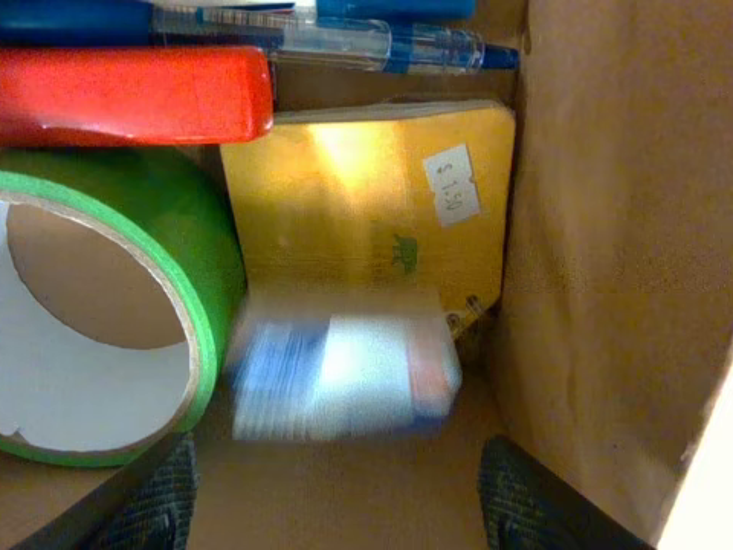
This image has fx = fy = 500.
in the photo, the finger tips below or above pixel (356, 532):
Above.
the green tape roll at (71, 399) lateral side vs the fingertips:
Left.
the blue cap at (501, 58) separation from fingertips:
105 millimeters.
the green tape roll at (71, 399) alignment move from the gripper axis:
Left 88 millimeters, down 33 millimeters.
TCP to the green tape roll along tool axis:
57 millimeters.
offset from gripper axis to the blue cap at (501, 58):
Right 42 millimeters, up 69 millimeters.
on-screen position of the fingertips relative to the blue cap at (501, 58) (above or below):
Below.
